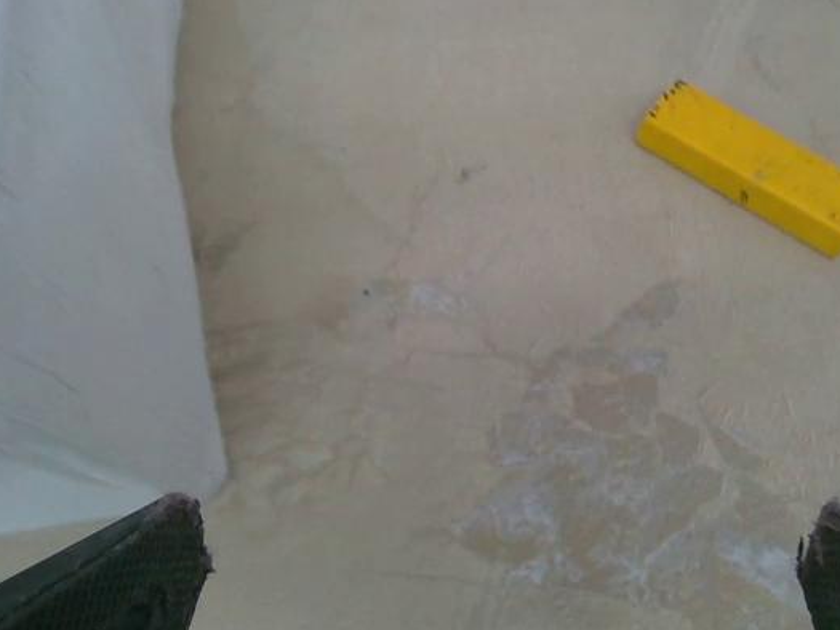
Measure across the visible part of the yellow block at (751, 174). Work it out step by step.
Real span ≈ 3.2 cm
Edge pixels: (736, 201), (777, 133)
Span in the image = √((777 - 736)² + (201 - 133)²) = 79 px
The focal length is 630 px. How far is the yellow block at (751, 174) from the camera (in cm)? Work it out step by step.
Distance from the camera = focal length × real span / span in the image = 630 × 3.2 / 79 = 25.5 cm
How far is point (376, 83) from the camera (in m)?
0.263
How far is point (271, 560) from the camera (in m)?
0.174
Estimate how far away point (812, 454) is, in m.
0.202
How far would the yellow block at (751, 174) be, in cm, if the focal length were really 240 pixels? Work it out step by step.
Distance from the camera = focal length × real span / span in the image = 240 × 3.2 / 79 = 9.7 cm
